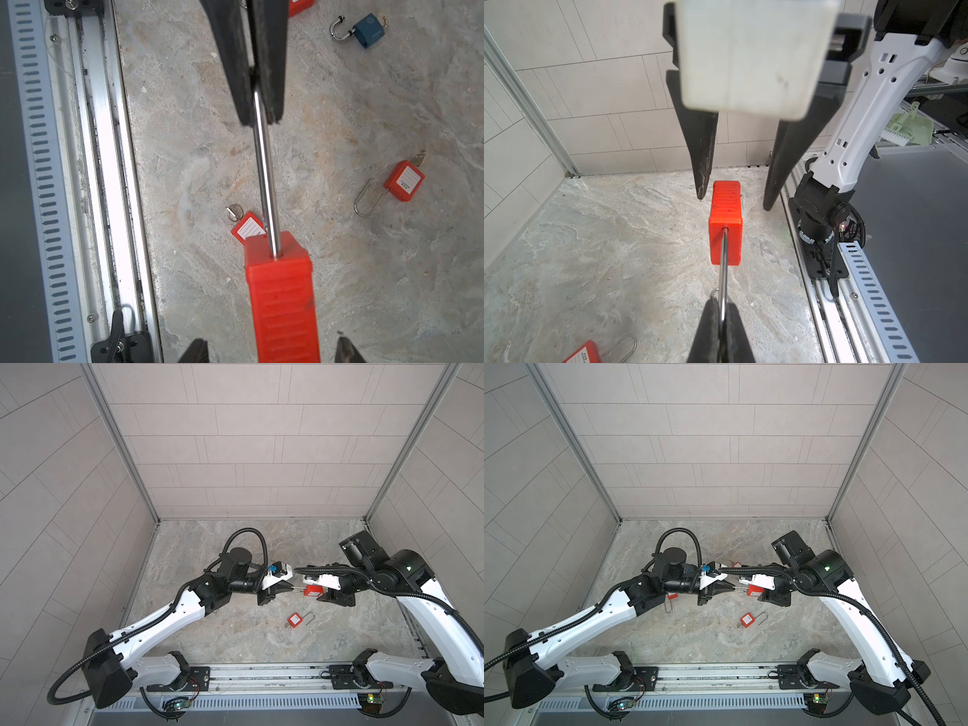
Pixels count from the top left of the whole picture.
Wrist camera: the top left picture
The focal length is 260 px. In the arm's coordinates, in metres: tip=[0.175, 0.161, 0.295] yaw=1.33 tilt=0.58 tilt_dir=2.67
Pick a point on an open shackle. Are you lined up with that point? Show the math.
Open shackle: at (382, 199)
Spot straight below the gripper: (260, 355)
Offset right in the image ≈ 0.231 m
Offset up in the image ≈ 0.083 m
Image right, in the arm's axes = (cos(yaw), sin(yaw)) = (cos(1.33), sin(1.33)) = (0.238, 0.971)
Image up, in the arm's axes = (-sin(yaw), cos(yaw)) = (-0.971, 0.238)
Move = offset right × image right + offset up × image up = 0.231 × (0.238, 0.971) + 0.083 × (-0.971, 0.238) = (-0.026, 0.244) m
Target = tip + move = (0.175, 0.161) + (-0.026, 0.244) = (0.149, 0.405) m
Length of the move = √((-0.026)² + 0.244²) = 0.245 m
Lined up (within 0.02 m)? 0.245 ≥ 0.02, so no
